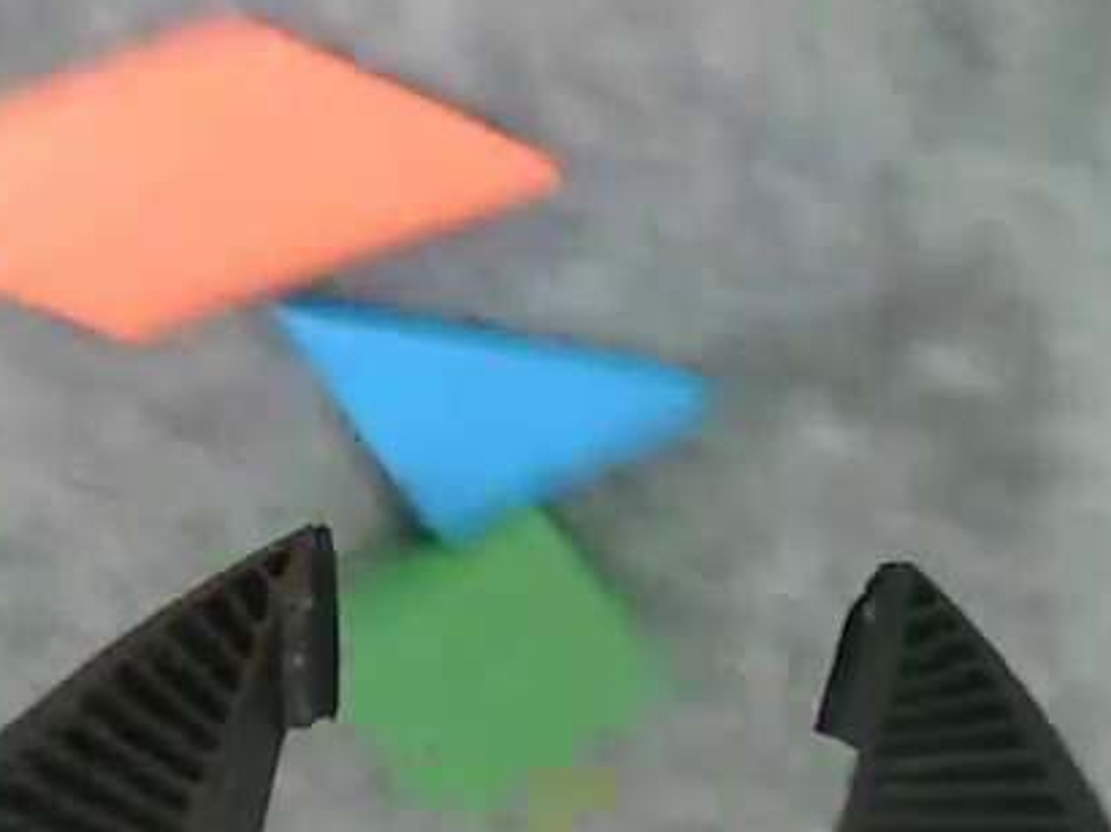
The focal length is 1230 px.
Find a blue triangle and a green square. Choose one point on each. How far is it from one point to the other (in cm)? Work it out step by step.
Blue triangle: pixel (497, 421), depth ≈ 14.4 cm
Green square: pixel (497, 665), depth ≈ 15.5 cm
Gap across the image ≈ 3.1 cm
Depth gap = 15.5 - 14.4 = 1.1 cm
Distance = √(gap across the image² + depth gap²) = √(3.1² + 1.1²) = 3.3 cm
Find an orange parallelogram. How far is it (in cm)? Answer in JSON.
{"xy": [169, 174], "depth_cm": 12.8}
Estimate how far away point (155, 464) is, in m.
0.15
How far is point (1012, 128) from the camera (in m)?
0.15
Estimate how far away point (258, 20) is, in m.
0.13
